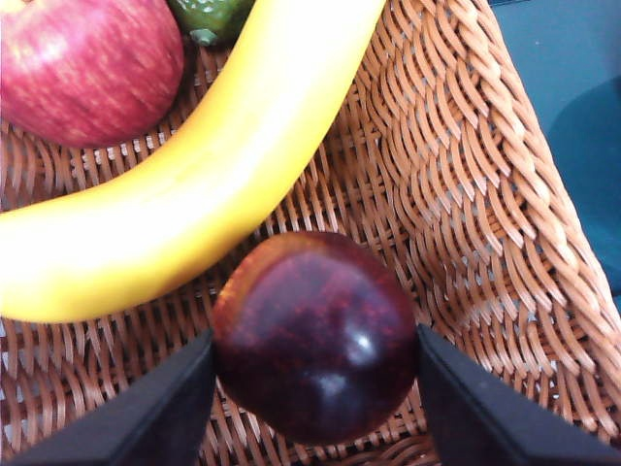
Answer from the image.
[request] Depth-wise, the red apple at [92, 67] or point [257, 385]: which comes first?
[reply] point [257, 385]
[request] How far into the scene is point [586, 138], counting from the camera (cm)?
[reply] 19.6
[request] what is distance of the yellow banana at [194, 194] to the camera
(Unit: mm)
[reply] 136
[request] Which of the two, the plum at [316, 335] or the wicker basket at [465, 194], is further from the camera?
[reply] wicker basket
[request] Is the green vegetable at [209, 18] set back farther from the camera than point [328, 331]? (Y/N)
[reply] Y
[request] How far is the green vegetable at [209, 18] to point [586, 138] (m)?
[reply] 0.166
